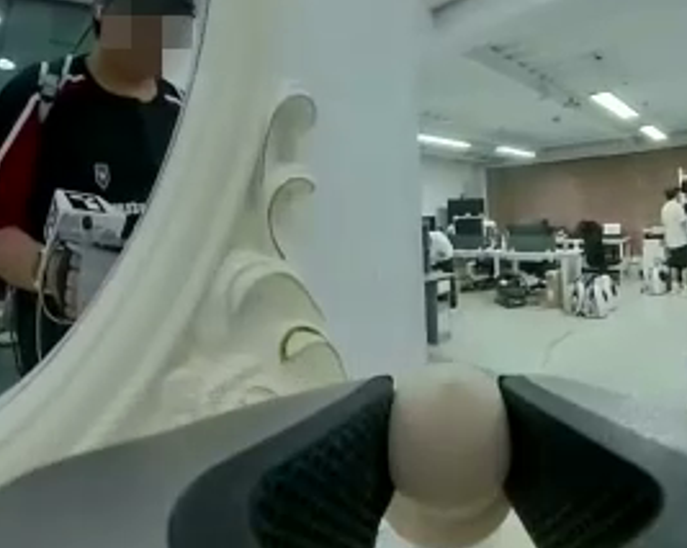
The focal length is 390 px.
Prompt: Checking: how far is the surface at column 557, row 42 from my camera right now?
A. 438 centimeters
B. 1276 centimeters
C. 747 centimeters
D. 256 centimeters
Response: D

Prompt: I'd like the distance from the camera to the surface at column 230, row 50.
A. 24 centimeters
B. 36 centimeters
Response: A

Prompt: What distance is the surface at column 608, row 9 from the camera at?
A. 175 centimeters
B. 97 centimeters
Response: A

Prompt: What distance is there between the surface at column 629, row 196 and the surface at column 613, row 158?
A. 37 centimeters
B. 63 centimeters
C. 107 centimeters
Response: B

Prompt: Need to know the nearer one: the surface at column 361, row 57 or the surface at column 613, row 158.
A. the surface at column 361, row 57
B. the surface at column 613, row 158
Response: A

